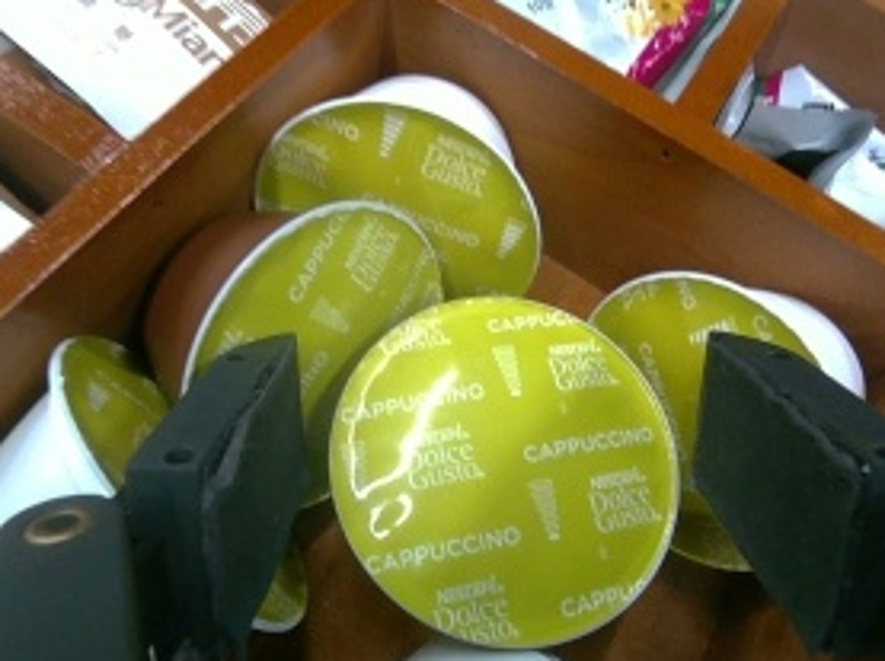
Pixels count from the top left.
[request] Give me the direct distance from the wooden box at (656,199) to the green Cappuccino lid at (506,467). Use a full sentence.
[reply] The segment joining the wooden box at (656,199) and the green Cappuccino lid at (506,467) has a length of 6.2cm.
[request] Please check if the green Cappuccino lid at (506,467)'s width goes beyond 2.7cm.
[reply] Yep.
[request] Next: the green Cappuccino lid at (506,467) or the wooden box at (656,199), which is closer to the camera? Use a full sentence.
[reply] From the camera's viewpoint, the closer of the green Cappuccino lid at (506,467) and the wooden box at (656,199) is the green Cappuccino lid.
